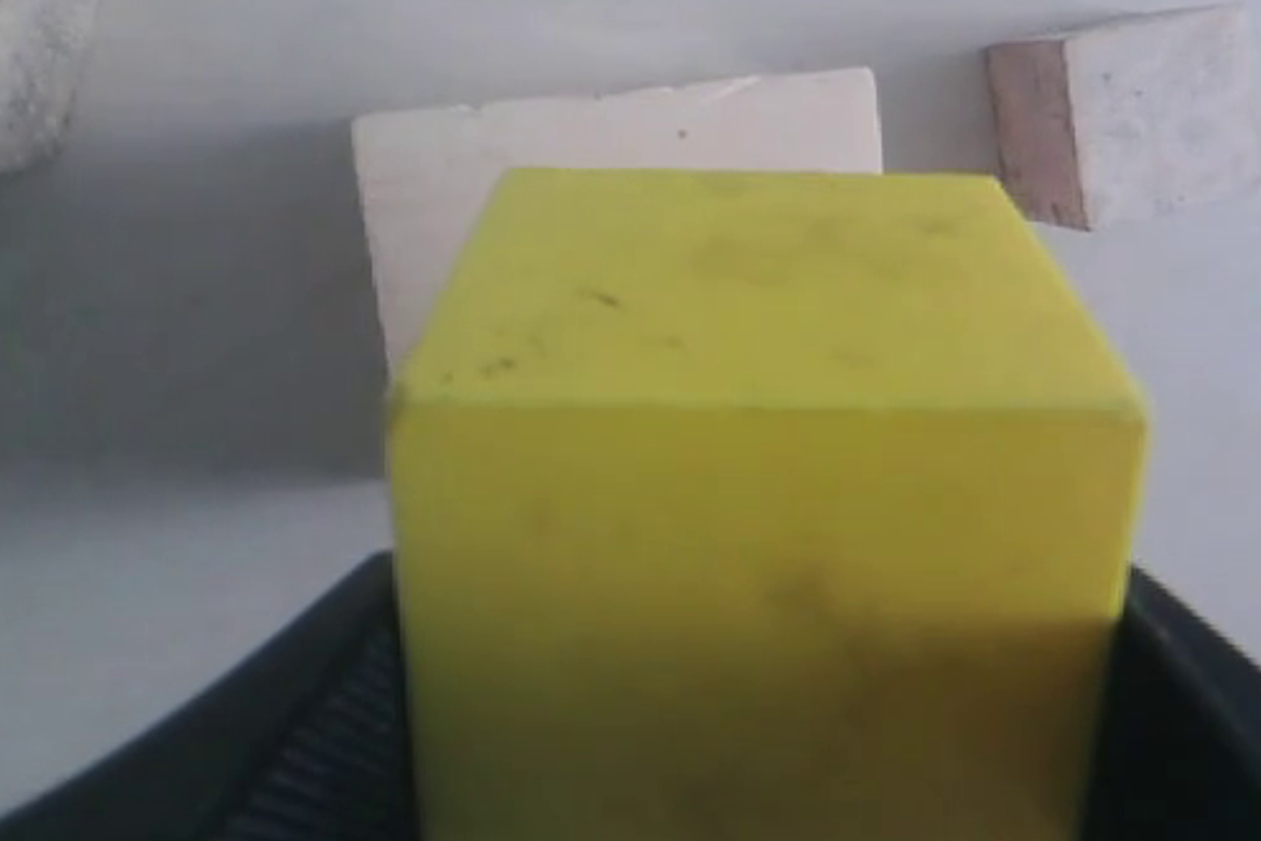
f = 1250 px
**Question:** Can you tell me whether the tiny cube located at (1124, 115) or the large cube located at (768, 454) is closer to the camera?
[1] the large cube
[2] the tiny cube
**Answer:** [1]

**Question:** From this photo, how wide is the tiny cube located at (1124, 115)?
[1] 1.4 inches
[2] 3.1 inches
[3] 4.5 inches
[4] 2.1 inches
**Answer:** [4]

**Question:** How far are the tiny cube located at (1124, 115) and the large cube located at (768, 454) from each other?
[1] 11.0 inches
[2] 7.0 inches
[3] 4.4 inches
[4] 17.3 inches
**Answer:** [2]

